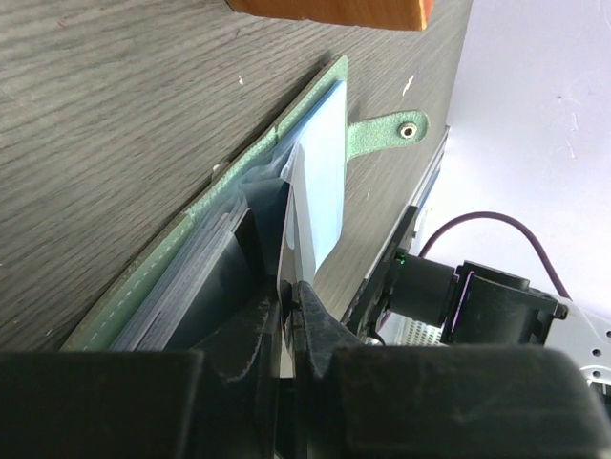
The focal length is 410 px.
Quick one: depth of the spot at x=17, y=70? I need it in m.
Approximately 0.062m.

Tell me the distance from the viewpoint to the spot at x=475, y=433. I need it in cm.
It's roughly 3.0cm from the lens.

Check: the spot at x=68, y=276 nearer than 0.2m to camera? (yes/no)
Yes.

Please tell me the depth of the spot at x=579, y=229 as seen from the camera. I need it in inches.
25.2in, roughly.

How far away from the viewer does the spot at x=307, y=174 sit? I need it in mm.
162mm.

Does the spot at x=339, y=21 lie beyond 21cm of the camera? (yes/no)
No.

